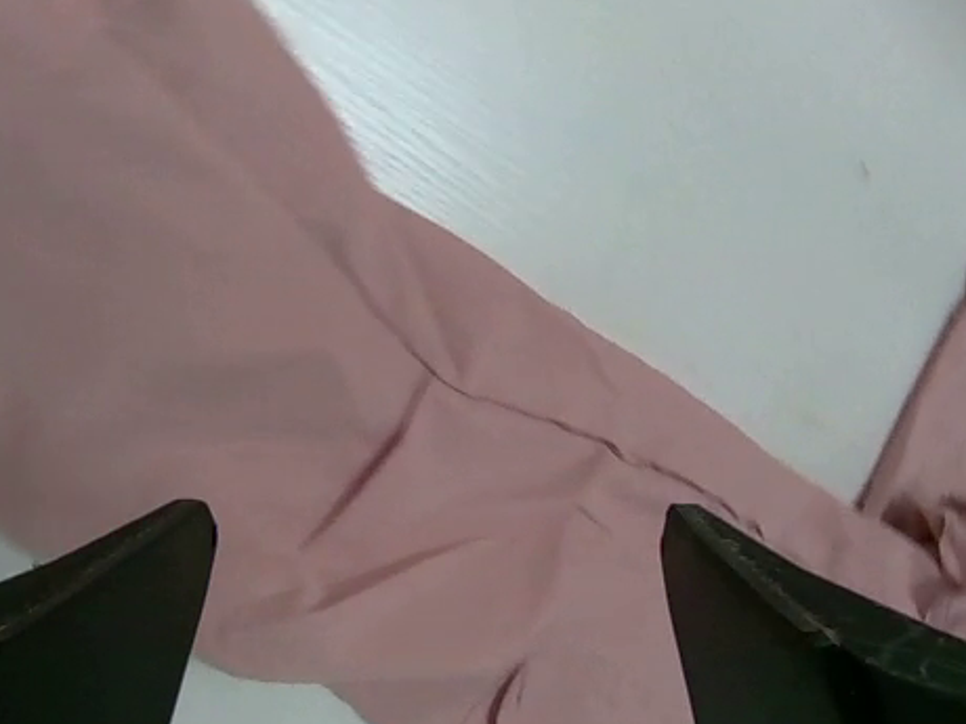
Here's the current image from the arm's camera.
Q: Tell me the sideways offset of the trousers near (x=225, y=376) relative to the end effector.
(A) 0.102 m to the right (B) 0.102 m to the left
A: (B)
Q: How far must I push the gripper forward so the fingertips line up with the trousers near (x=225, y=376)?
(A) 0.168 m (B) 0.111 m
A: (A)
